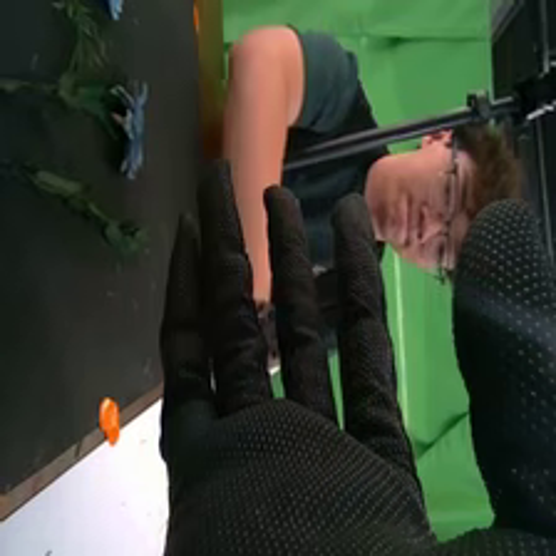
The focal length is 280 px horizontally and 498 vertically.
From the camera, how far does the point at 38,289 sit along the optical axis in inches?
6.09

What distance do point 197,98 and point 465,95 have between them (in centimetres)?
143.2

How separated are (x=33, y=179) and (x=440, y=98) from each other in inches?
62.23

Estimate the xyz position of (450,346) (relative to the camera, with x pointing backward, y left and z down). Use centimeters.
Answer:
(-132.9, -81.0, 18.8)

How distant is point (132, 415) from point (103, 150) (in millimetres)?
117

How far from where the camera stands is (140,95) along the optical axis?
24.9cm

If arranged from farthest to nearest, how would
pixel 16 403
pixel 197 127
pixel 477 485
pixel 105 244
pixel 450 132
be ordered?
pixel 477 485 → pixel 450 132 → pixel 197 127 → pixel 105 244 → pixel 16 403

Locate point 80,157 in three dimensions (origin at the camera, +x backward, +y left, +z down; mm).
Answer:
(-188, 135, -45)

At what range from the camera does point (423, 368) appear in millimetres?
1342

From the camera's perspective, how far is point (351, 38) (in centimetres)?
139.5

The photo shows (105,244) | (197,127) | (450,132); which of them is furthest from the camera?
(450,132)

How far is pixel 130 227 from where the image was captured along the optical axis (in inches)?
9.17

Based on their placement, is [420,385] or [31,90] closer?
[31,90]

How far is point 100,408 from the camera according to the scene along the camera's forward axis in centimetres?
19.2

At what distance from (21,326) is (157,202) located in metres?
0.142

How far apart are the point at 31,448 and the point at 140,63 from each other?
0.198 m

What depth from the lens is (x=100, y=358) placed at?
19.4 cm

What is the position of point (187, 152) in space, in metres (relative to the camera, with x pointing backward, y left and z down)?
(-0.344, 0.115, -0.085)

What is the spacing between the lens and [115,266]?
0.213 metres

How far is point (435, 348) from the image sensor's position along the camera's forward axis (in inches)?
52.68

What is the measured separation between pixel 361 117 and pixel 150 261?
0.445 m

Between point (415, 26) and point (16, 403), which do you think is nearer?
point (16, 403)

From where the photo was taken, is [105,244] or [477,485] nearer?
[105,244]
